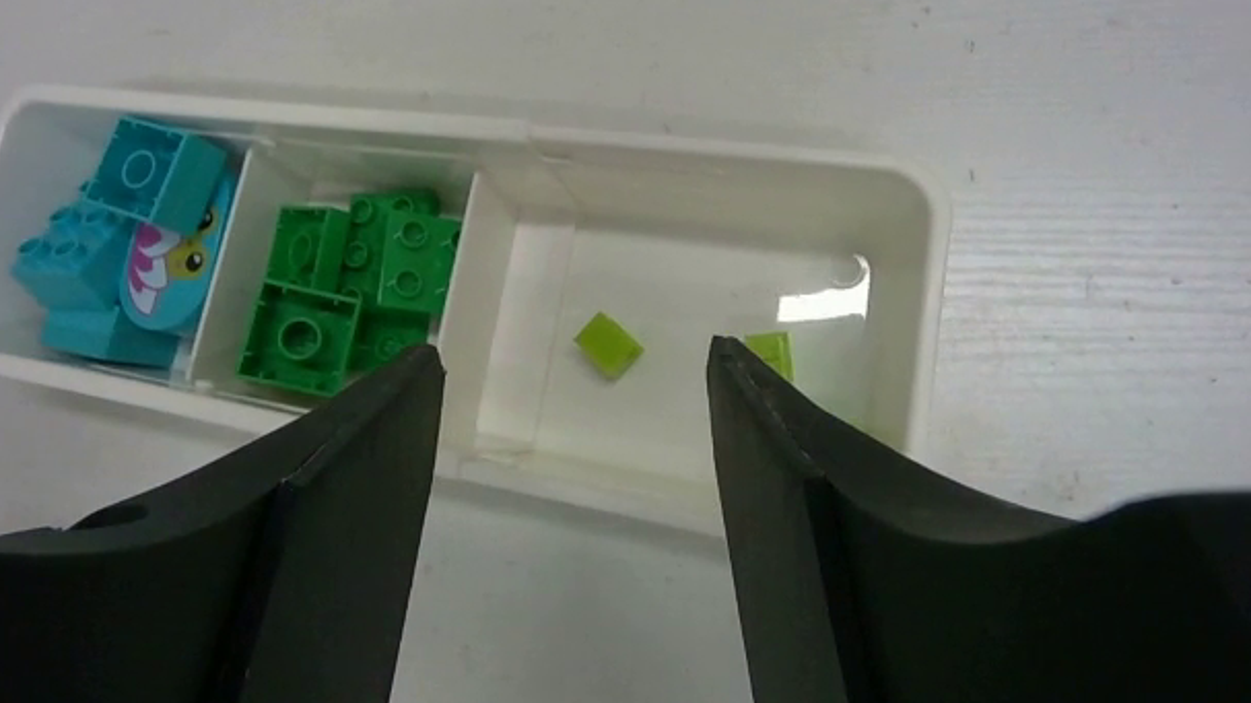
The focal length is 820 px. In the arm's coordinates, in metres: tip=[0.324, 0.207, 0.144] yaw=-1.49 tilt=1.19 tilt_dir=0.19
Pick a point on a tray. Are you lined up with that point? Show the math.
Tray: at (926, 289)
Where the gripper would land, going straight down: (684, 419)
Error right in the image ≈ 0.069 m
Error up in the image ≈ 0.023 m
Image right, in the arm's axes = (cos(yaw), sin(yaw)) = (cos(-1.49), sin(-1.49)) = (0.081, -0.997)
Image up, in the arm's axes = (-sin(yaw), cos(yaw)) = (0.997, 0.081)
Move = error right × image right + error up × image up = 0.069 × (0.081, -0.997) + 0.023 × (0.997, 0.081) = (0.029, -0.067) m
New position = tip + move = (0.324, 0.207) + (0.029, -0.067) = (0.353, 0.140) m
Length of the move = √(0.029² + (-0.067)²) = 0.073 m
Lined up (within 0.02 m)? 0.073 ≥ 0.02, so no
